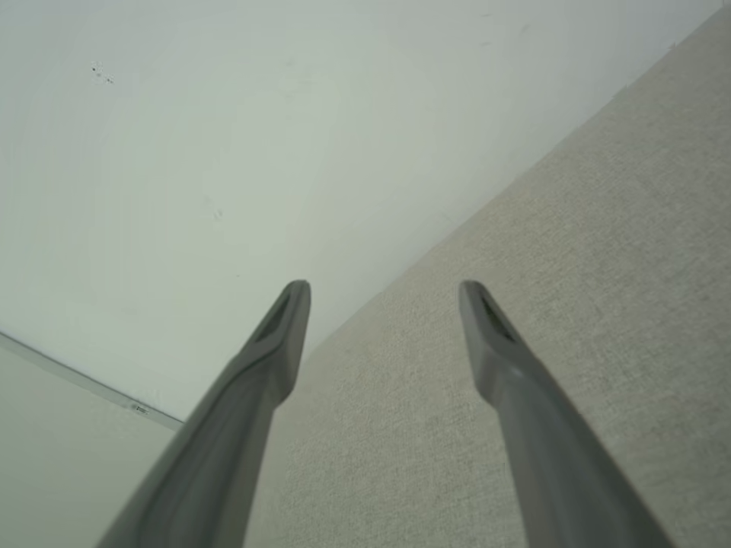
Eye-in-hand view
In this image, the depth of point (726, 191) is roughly 190 millimetres.
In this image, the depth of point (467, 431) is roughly 237 millimetres.
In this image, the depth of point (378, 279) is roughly 736 millimetres.
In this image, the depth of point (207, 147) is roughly 620 millimetres.
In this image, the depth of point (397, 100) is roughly 543 millimetres.
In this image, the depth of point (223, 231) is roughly 714 millimetres.
